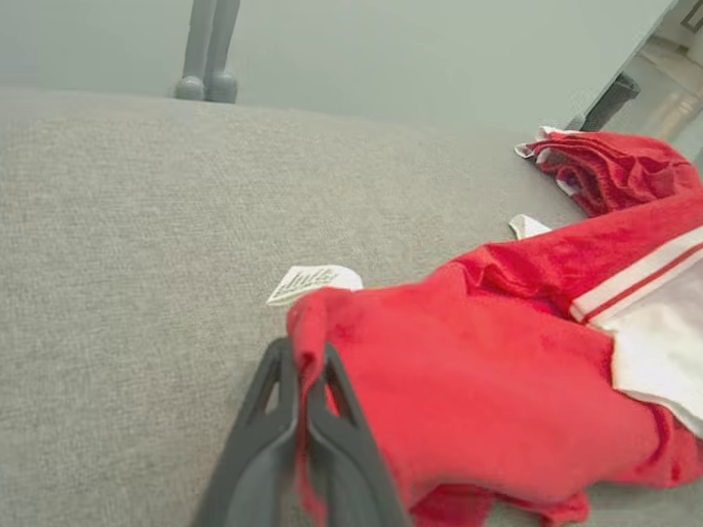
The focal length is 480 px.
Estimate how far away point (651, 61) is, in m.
3.562
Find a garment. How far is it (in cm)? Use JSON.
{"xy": [480, 348], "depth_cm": 18.7}
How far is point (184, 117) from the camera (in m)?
0.326
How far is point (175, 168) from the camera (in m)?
0.275
